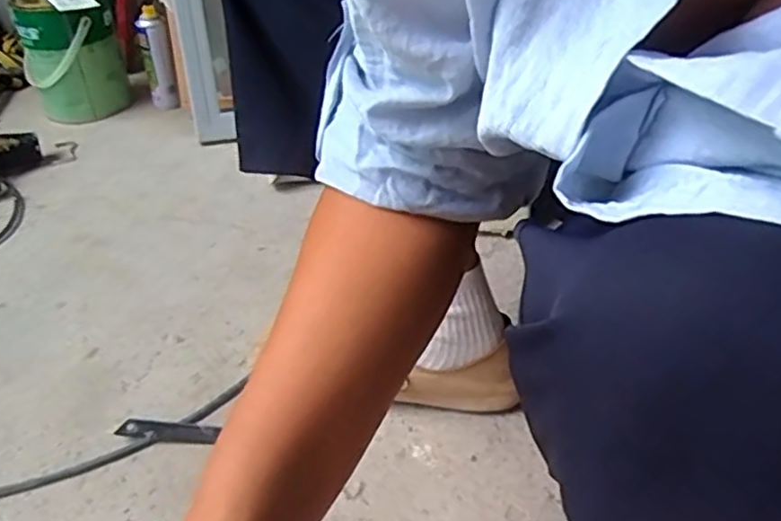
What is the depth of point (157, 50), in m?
1.072
